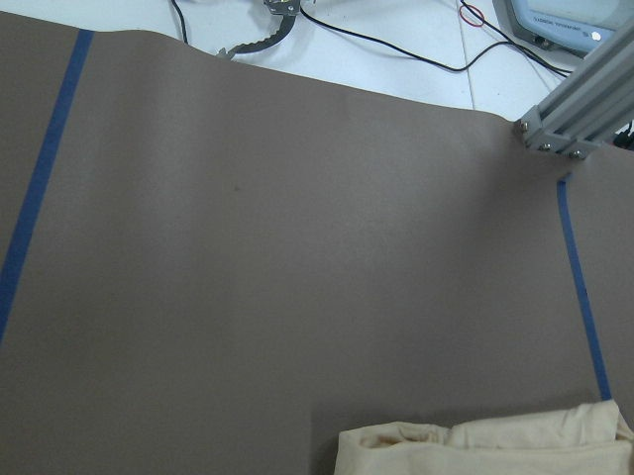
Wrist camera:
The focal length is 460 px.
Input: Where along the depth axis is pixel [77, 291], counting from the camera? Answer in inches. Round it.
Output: 10 in.
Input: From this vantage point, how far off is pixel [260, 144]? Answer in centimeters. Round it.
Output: 34 cm.
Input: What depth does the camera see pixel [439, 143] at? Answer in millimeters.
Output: 387 mm.
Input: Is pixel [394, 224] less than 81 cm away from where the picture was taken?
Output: Yes.
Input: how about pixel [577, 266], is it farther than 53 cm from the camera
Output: No.
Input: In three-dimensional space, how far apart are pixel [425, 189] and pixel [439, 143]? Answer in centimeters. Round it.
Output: 5 cm.
